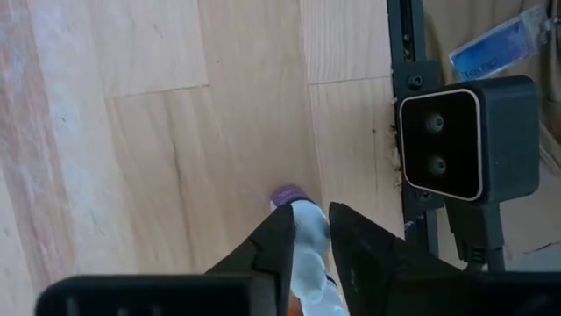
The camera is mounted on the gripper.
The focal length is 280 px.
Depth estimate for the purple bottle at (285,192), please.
Depth: 5.5 inches.
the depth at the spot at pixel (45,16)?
The camera is 4.7 inches from the spot at pixel (45,16).
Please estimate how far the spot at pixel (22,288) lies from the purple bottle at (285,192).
Just about 5.0 inches.
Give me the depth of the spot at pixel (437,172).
Around 4.7 inches.
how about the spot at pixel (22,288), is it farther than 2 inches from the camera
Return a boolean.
true
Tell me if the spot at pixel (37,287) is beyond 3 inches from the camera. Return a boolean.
true
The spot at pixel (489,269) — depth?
It's roughly 4.9 inches from the lens.
